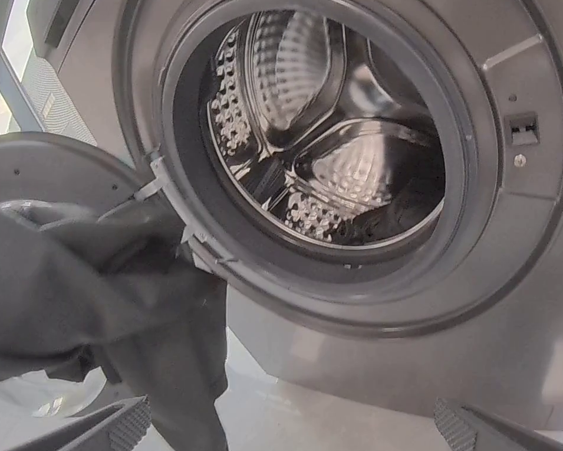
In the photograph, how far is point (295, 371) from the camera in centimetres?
54.9

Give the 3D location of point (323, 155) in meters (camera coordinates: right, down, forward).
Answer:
(0.083, -0.140, 0.602)

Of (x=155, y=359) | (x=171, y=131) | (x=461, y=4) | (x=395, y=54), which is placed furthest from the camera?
(x=171, y=131)

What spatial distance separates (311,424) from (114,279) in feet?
1.718

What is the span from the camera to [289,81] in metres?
0.539

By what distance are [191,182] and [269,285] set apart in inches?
6.94

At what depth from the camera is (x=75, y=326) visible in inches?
6.01

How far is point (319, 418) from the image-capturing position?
0.526 meters

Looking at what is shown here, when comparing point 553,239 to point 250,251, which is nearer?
point 553,239

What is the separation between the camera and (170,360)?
0.229 m

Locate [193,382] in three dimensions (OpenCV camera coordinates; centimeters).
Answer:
(-7.5, 13.3, 23.6)

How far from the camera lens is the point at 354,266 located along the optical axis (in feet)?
1.217

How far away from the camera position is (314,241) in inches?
16.93

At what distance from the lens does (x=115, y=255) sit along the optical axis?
17.8 cm

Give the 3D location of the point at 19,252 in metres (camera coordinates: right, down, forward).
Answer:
(-0.141, 0.013, 0.133)

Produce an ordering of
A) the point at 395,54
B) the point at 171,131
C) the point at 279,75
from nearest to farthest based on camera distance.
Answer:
the point at 395,54
the point at 171,131
the point at 279,75

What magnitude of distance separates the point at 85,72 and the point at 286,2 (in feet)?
0.948

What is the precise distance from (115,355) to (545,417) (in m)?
0.524

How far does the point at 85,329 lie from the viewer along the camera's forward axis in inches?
6.13

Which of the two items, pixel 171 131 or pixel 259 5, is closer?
pixel 259 5

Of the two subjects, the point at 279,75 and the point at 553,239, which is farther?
the point at 279,75

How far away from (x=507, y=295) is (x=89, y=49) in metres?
0.506

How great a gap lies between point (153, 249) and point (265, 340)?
36.7 cm
